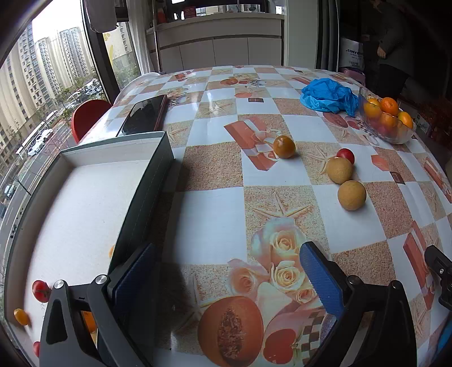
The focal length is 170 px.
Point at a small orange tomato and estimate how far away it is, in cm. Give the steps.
Pixel: (283, 145)
Edge pixels: (275, 138), (292, 155)
Apparent size = √((292 - 275)² + (155 - 138)²) = 24 px
Physical size ≈ 2.3 cm
Distance = focal length × physical size / apparent size = 170 × 2.3 / 24 = 16.3 cm
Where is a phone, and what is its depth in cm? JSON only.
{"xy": [146, 116], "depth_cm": 24.7}
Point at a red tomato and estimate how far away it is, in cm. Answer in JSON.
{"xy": [346, 153], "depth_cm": 14.6}
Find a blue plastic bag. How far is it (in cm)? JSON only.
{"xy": [324, 96], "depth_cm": 22.7}
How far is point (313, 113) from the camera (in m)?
0.231
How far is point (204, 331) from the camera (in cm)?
8.4
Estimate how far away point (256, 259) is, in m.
0.112
